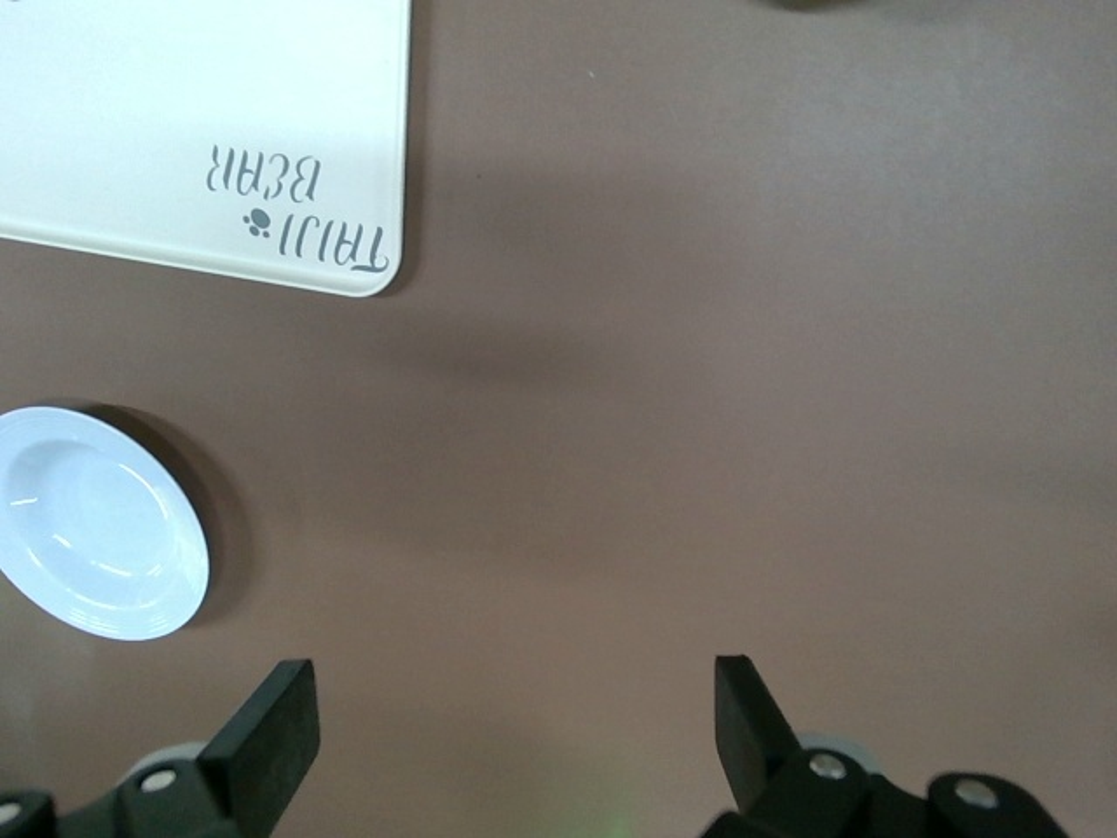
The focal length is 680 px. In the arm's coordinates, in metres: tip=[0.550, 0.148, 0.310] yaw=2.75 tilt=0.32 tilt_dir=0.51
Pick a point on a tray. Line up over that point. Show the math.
Tray: pixel (199, 135)
Going straight down, the gripper lands at: (637, 344)
Error right in the picture ≈ -0.296 m
Error up in the picture ≈ 0.135 m
Picture right, in the arm's axes = (cos(yaw), sin(yaw)) = (cos(2.75), sin(2.75)) = (-0.924, 0.382)
Picture up, in the arm's axes = (-sin(yaw), cos(yaw)) = (-0.382, -0.924)
Move = error right * picture right + error up * picture up = -0.296 * (-0.924, 0.382) + 0.135 * (-0.382, -0.924) = (0.222, -0.238) m
Target = tip + move = (0.550, 0.148) + (0.222, -0.238) = (0.772, -0.090) m
Length of the move = sqrt(0.222^2 + (-0.238)^2) = 0.325 m
Lined up before moving (within 0.02 m)? 0.325 >= 0.02, so no
